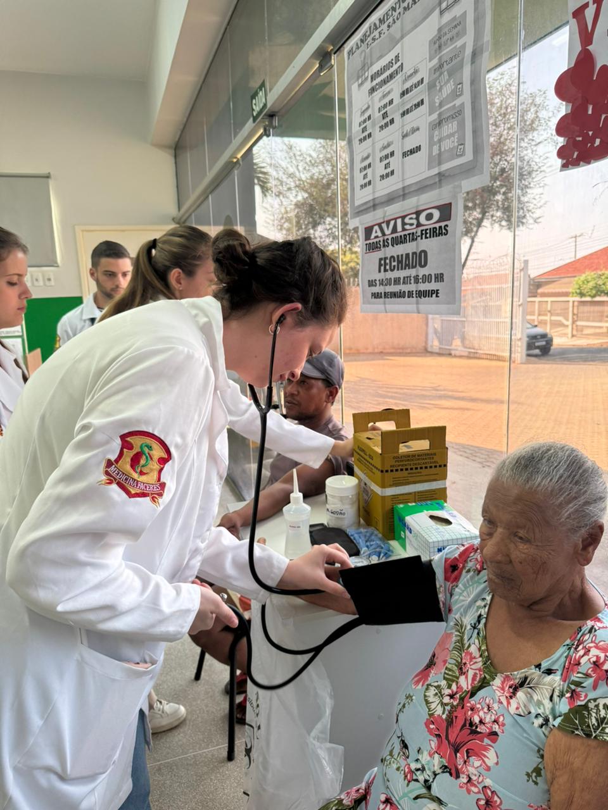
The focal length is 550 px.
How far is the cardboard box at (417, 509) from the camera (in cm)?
127.2
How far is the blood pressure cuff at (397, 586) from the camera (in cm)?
106.4
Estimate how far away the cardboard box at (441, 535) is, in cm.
115.0
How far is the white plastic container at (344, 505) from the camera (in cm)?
143.4
